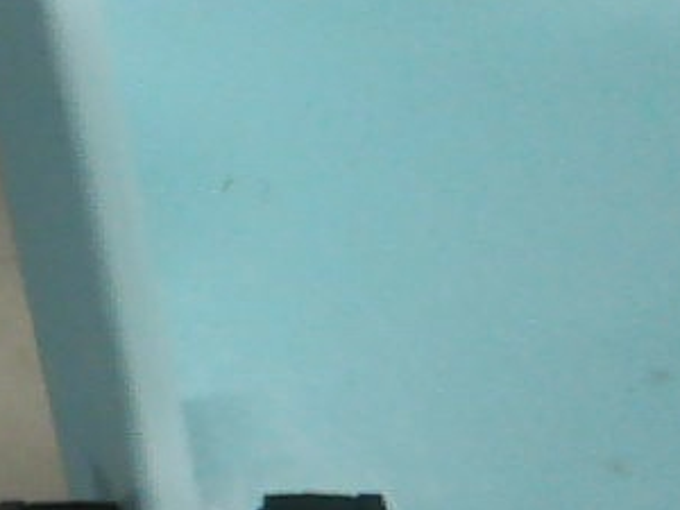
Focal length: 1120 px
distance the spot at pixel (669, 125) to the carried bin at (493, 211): 4.1 centimetres
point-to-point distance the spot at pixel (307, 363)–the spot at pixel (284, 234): 2.2 centimetres
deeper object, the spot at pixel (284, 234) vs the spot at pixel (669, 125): the spot at pixel (669, 125)
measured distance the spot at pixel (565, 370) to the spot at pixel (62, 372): 8.5 centimetres
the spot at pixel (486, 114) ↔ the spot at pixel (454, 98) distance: 0.7 centimetres
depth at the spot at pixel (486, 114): 20.6 centimetres
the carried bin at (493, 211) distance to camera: 20.1 centimetres
